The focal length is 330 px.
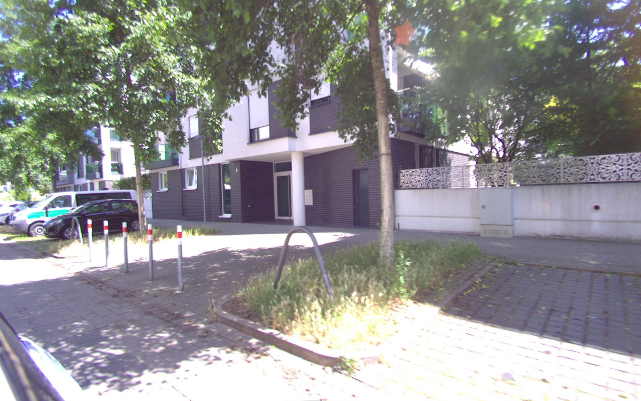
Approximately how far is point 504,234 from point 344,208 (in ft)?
19.3

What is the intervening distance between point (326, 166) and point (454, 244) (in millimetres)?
7973

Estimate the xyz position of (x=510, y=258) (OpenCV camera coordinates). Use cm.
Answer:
(357, 104, 610)

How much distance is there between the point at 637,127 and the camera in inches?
349

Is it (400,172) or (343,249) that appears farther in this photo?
(400,172)

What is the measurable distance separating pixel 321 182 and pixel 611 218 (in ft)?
31.6

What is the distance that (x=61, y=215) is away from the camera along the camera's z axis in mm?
13645

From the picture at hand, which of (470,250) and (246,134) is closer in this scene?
(470,250)

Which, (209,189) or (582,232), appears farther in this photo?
(209,189)

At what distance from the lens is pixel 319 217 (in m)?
14.8

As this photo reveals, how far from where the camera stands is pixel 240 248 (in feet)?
28.7

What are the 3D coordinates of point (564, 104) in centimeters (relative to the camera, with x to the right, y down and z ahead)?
(668, -248, 895)

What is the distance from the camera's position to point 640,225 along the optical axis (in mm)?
7229

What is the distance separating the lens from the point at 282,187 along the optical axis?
18588mm

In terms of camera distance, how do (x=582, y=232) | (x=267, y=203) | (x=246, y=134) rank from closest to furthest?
(x=582, y=232) → (x=246, y=134) → (x=267, y=203)

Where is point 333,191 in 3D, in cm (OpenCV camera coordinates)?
(74, -32, 1372)

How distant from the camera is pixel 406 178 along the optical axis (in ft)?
37.7

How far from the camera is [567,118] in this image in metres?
10.5

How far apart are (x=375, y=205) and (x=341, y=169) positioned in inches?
93.3

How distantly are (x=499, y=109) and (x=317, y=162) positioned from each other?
9.27 metres

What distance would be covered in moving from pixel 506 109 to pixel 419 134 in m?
6.35

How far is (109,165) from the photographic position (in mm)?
28981

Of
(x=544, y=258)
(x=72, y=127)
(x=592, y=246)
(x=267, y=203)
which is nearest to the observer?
(x=544, y=258)
